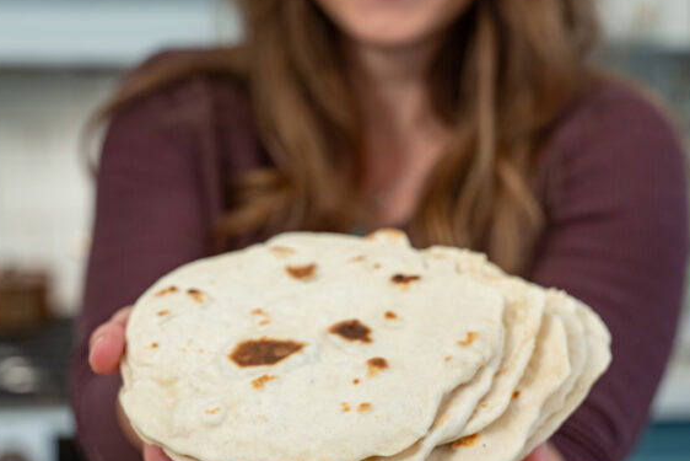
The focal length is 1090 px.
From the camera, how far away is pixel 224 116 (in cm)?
123

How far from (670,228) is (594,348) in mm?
356

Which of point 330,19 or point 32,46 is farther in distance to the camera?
point 32,46

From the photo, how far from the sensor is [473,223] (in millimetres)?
1141

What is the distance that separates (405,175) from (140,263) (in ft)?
1.13

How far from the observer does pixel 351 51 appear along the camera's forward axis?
4.24 ft

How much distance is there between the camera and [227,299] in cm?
80

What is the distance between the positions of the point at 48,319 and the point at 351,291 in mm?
1792

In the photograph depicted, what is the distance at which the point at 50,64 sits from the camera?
231 centimetres

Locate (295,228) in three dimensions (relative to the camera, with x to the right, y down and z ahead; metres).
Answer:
(-0.05, 0.00, 1.17)

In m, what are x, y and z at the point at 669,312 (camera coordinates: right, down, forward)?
(0.31, 0.08, 1.04)

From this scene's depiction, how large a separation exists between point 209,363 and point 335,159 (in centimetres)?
53

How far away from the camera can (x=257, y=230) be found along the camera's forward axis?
118cm

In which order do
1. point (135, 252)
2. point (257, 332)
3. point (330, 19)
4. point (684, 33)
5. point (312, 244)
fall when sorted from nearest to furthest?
point (257, 332) < point (312, 244) < point (135, 252) < point (330, 19) < point (684, 33)

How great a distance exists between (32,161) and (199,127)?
158cm

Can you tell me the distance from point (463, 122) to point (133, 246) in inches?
15.4

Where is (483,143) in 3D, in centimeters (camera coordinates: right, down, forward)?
(15, -9, 116)

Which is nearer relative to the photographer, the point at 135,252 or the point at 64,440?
the point at 135,252

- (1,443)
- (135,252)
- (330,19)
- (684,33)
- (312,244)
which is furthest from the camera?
(684,33)

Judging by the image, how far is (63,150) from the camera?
8.72ft

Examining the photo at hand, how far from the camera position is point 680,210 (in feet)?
3.59

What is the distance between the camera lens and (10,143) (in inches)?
104

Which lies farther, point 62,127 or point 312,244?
point 62,127
